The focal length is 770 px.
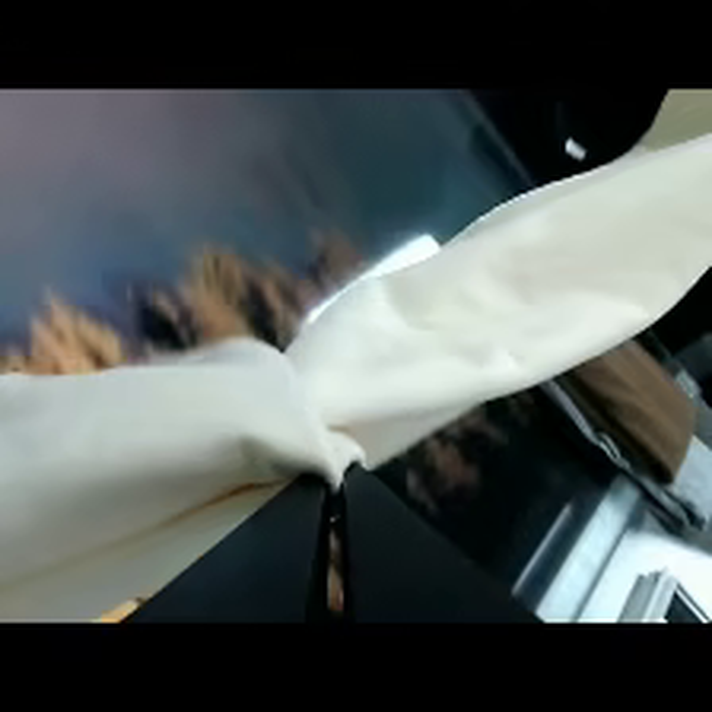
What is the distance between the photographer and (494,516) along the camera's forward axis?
799 millimetres

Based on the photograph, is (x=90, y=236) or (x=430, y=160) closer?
(x=90, y=236)

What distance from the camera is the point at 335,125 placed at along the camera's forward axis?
37.55 inches

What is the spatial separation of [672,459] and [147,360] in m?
0.630

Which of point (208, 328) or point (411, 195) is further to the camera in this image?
point (411, 195)

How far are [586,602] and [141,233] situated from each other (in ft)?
1.921

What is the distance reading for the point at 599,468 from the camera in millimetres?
917

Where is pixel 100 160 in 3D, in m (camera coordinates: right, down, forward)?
(-0.222, -0.200, 0.731)

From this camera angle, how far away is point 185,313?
703 mm

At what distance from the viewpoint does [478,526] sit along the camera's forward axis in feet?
2.565

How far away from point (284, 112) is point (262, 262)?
23.8cm

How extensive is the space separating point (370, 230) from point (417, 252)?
6.8 centimetres

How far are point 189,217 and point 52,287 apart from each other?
0.174m

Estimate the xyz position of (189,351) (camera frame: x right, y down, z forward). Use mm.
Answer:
(-128, -15, 685)

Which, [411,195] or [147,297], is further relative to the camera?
[411,195]

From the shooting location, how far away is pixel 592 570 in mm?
825

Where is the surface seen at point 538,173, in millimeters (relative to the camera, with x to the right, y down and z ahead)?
(318, -301, 1173)

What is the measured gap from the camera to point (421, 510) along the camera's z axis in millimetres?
750

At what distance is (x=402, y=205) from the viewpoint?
3.128 ft

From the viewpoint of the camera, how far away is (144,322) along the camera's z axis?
2.211 feet

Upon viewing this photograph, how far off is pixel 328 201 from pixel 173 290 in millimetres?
255
